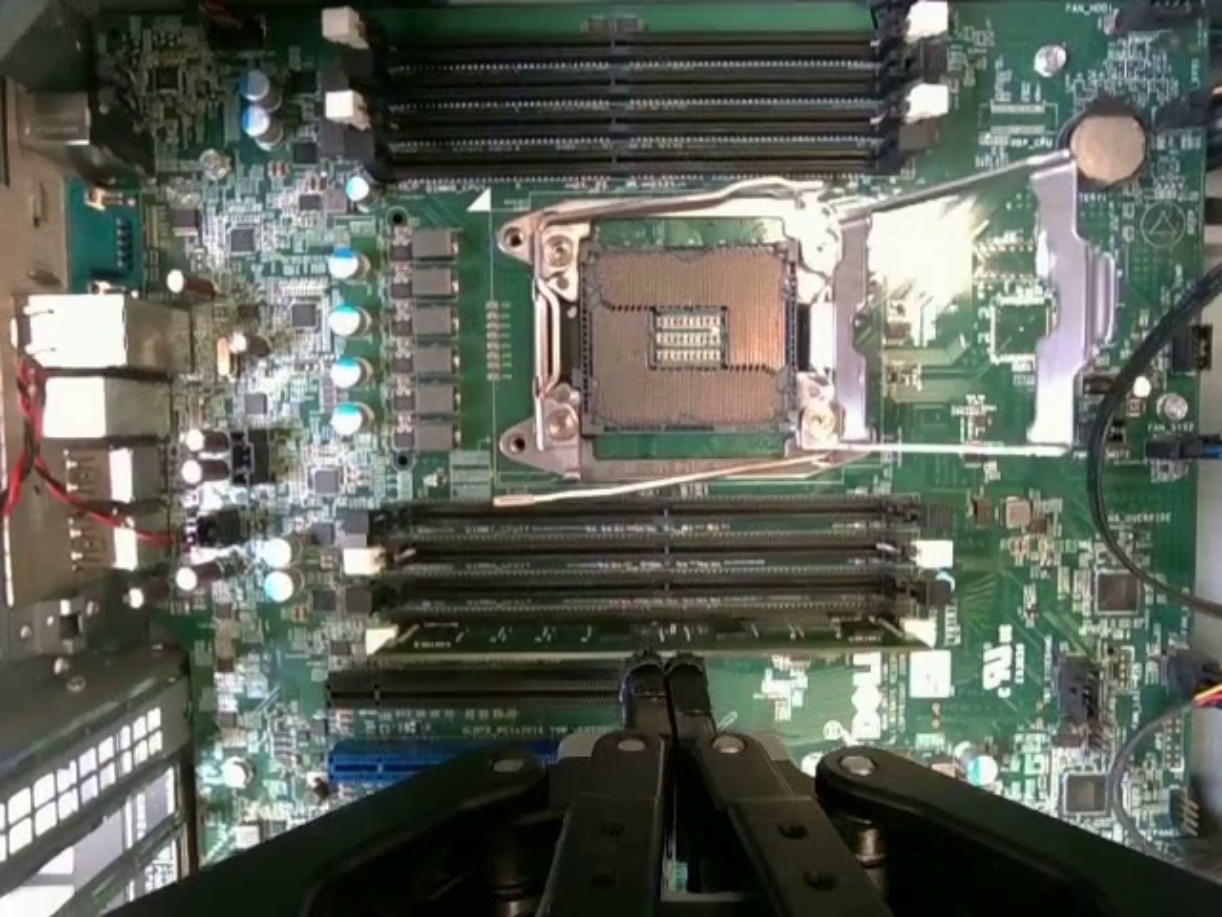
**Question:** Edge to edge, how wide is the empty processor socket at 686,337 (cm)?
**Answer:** Something like 5.6 cm.

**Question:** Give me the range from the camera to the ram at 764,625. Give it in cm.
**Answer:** The camera is 20.4 cm from the ram at 764,625.

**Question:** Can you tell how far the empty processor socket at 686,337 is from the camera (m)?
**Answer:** It's 0.206 m away.

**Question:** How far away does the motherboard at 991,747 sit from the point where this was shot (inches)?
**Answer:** I'd estimate 8.4 in.

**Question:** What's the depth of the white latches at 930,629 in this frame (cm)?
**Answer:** Approximately 19.3 cm.

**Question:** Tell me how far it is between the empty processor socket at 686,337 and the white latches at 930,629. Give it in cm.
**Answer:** Approximately 10.0 cm.

